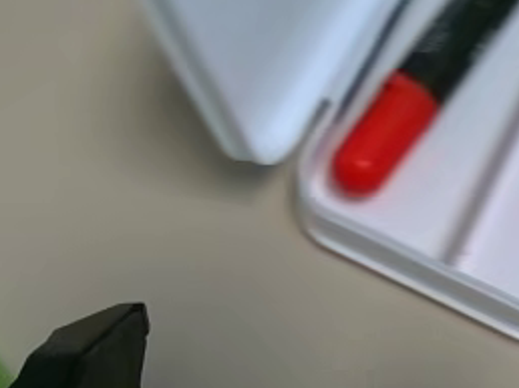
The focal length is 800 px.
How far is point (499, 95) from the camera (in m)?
0.222
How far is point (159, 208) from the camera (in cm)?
20.9
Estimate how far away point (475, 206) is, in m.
0.211
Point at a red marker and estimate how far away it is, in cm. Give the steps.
Location: (417, 91)
Edges: (439, 17), (484, 50)
Span in pixels = √((484 - 439)² + (50 - 17)²) = 56 px
Physical span ≈ 1.6 cm
Distance from the camera = focal length · physical span / span in pixels = 800 · 1.6 / 56 = 22.9 cm
